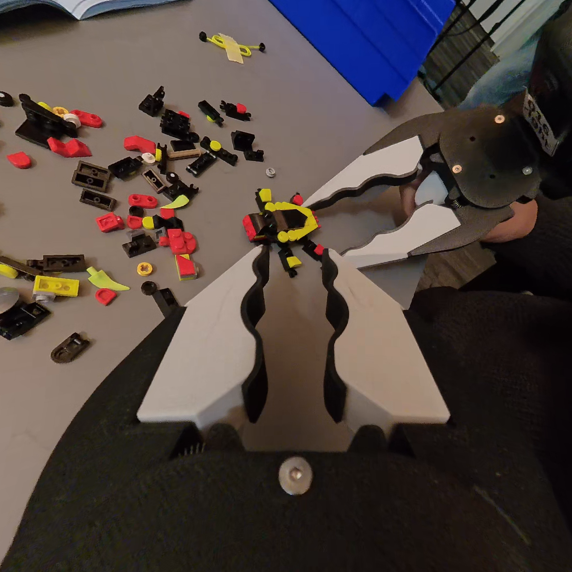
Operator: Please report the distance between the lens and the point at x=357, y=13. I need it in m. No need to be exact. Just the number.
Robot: 0.31
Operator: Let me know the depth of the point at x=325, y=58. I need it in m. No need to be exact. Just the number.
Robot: 0.37
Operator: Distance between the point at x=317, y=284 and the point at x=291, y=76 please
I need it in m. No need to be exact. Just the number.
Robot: 0.25
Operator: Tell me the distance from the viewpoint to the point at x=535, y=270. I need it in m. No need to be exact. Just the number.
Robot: 0.29
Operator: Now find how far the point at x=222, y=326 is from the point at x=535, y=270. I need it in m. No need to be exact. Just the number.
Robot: 0.34
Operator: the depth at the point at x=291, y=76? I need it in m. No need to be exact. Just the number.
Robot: 0.31
